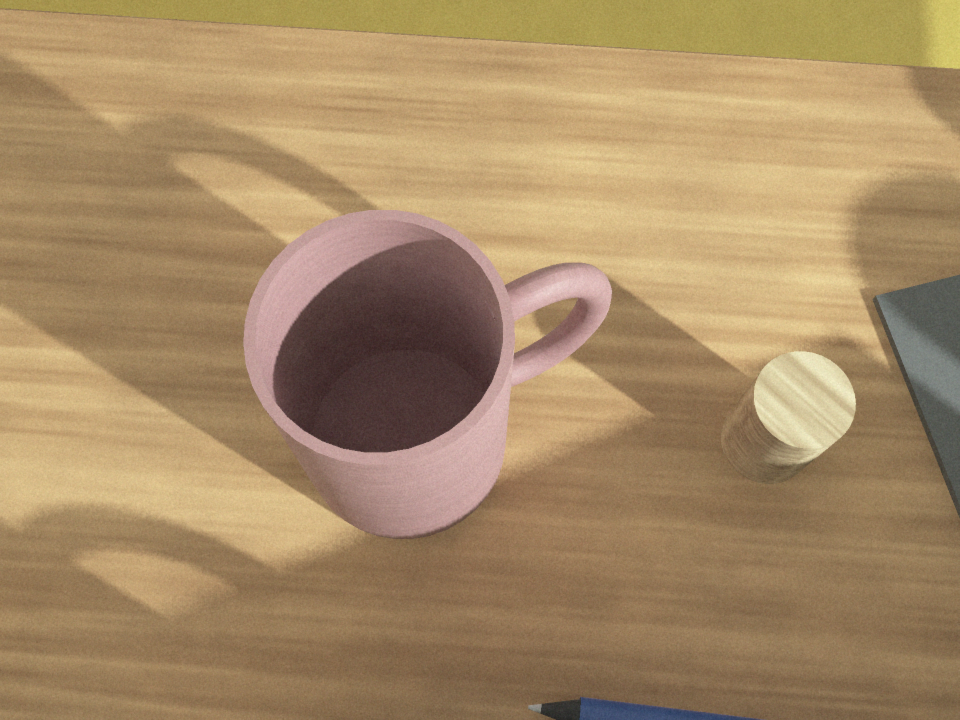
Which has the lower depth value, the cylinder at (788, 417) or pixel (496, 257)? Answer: The cylinder at (788, 417)
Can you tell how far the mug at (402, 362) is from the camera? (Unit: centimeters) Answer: About 39.1 cm
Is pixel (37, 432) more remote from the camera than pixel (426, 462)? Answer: Yep
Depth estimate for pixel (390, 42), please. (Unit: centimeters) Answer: About 43.7 cm
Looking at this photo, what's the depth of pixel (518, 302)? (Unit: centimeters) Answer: About 30.3 cm
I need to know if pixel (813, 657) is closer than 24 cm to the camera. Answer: Nope
